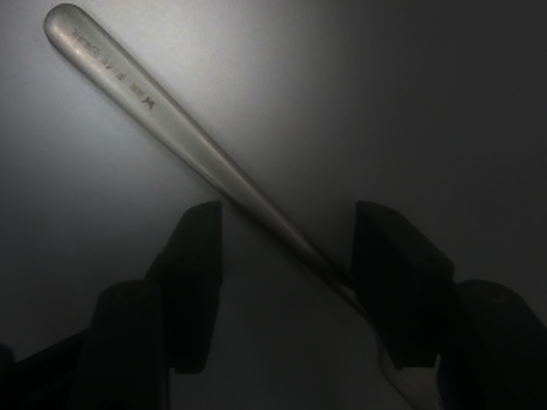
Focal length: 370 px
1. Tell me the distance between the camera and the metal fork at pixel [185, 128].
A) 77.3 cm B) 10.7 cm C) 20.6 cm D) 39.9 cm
B
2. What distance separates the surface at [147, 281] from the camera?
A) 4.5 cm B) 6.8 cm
B
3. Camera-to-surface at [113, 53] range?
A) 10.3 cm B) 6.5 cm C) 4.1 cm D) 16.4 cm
A
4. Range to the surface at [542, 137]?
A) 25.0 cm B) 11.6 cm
B
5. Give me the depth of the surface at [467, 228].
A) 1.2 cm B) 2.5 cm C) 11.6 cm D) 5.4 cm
C
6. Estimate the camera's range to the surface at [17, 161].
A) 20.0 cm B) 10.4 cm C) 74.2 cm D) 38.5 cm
B
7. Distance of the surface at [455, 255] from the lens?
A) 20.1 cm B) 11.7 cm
B
